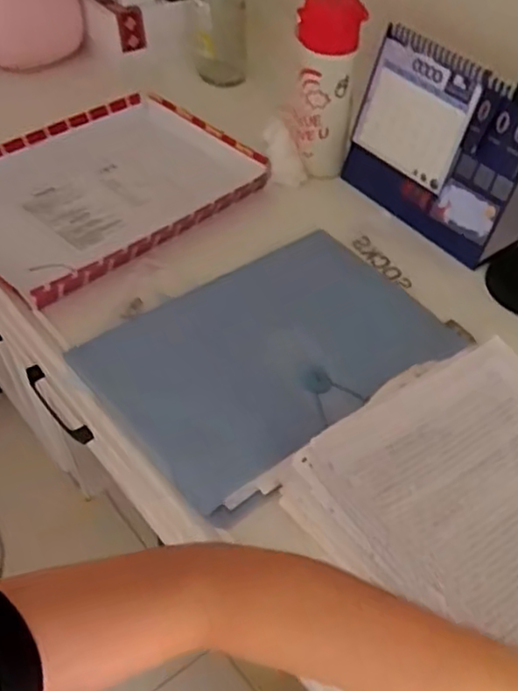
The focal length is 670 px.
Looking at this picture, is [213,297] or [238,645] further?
[213,297]

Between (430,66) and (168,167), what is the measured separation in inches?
12.94

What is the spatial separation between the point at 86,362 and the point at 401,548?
1.194 feet

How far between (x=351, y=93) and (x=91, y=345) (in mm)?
408

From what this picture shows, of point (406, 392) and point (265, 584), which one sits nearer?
point (265, 584)

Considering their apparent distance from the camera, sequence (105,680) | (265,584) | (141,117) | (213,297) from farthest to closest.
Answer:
(141,117) → (213,297) → (265,584) → (105,680)

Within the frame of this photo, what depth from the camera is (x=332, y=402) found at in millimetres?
614

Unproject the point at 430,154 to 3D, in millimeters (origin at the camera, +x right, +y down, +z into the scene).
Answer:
(191, -207, 750)

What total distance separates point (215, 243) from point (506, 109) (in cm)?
34.0

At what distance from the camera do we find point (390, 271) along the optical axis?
74.9 centimetres

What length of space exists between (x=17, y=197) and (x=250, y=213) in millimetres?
260

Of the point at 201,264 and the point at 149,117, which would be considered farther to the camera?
the point at 149,117

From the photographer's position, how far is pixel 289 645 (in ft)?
1.081

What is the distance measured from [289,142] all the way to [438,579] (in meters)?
0.589

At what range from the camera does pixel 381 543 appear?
0.438 m

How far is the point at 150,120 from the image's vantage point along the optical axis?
0.891m

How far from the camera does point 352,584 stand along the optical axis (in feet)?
1.096

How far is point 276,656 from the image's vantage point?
331 mm

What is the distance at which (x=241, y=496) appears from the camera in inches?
21.46

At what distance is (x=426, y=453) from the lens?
49.1cm

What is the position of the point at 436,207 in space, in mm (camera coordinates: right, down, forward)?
(199, -152, 752)

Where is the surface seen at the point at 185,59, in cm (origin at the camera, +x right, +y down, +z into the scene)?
(-9.6, -38.9, 100.0)

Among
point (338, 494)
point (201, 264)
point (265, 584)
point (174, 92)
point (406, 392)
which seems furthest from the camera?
point (174, 92)
